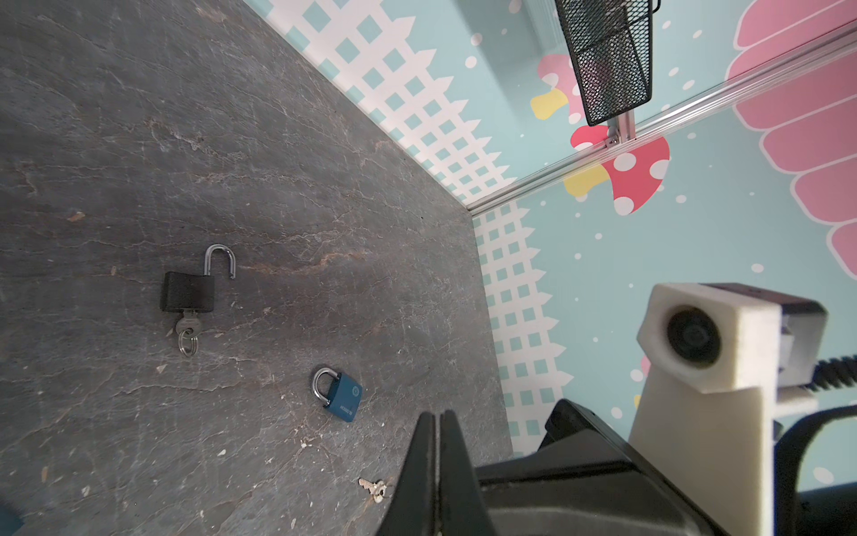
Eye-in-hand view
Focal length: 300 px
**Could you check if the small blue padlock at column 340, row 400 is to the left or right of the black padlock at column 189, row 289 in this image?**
right

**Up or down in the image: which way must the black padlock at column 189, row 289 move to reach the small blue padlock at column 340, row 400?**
down

